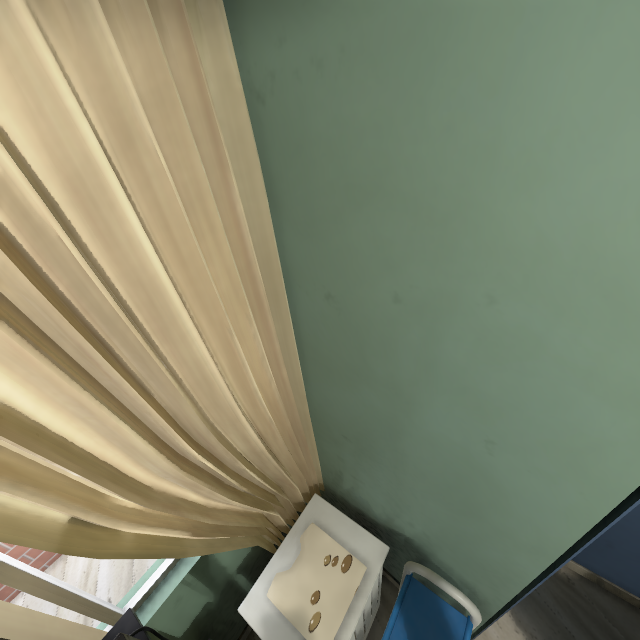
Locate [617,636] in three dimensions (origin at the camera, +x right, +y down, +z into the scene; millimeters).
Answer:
(1342, 1428, 1334)

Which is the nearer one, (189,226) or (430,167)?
(430,167)

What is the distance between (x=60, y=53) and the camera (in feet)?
1.255

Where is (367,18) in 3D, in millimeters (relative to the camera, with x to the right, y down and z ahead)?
(62, -395, 387)

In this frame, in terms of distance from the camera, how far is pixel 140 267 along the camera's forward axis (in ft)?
1.644

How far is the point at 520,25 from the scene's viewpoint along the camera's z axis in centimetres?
30.3

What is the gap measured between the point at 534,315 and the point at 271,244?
544 millimetres

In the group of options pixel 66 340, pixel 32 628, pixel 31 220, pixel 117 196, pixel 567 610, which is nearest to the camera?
pixel 31 220

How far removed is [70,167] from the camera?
0.407 m

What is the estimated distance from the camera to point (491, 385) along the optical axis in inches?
21.43

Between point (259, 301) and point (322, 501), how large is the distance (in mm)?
967

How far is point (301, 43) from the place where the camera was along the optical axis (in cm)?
46.1

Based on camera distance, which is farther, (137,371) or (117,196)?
(137,371)

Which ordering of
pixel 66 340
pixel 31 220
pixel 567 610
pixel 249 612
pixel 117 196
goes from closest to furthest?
pixel 31 220
pixel 117 196
pixel 66 340
pixel 249 612
pixel 567 610

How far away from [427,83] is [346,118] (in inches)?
5.33

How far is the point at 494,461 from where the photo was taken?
0.636 metres

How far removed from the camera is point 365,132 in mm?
464

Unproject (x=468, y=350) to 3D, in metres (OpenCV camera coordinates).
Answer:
(0.271, 0.056, 0.539)

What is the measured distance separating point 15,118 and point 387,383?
2.571 ft

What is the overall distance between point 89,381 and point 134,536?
43.1 cm

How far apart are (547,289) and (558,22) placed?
0.937 ft

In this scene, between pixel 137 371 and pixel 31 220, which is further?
pixel 137 371

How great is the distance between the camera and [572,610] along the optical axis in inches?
55.60
